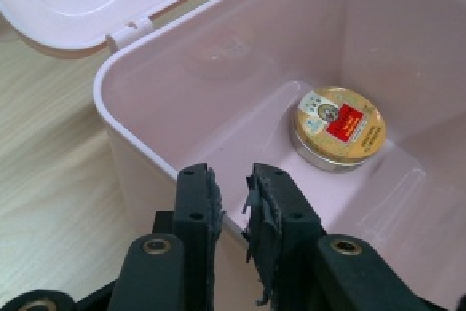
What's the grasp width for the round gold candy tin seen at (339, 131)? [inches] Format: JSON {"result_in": 2.6}
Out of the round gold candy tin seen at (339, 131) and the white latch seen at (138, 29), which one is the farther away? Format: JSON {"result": "round gold candy tin"}
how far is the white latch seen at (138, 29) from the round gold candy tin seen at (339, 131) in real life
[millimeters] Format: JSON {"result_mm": 177}
